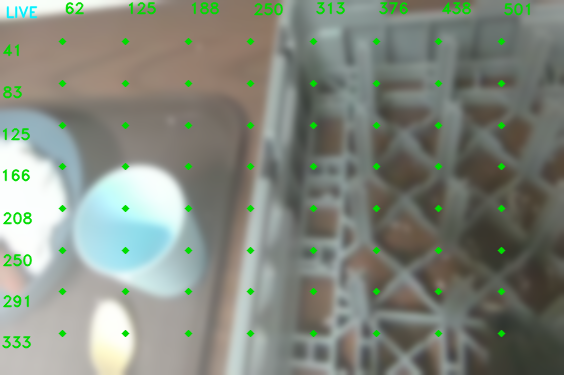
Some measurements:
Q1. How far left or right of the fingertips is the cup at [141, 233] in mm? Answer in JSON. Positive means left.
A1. {"left_mm": 62}

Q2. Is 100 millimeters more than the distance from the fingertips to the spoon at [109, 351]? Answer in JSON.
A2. {"answer": false}

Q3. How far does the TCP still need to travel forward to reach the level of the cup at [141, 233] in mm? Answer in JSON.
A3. {"answer_mm": 261}

